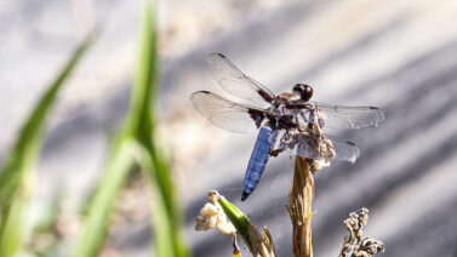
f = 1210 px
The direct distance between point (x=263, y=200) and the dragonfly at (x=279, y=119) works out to 4cm.
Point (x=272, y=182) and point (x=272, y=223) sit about 2cm from each other.
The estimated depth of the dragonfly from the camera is 39cm.
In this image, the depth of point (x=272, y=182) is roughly 38cm.
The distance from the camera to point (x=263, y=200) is 37cm.
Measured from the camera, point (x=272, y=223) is 36cm away.
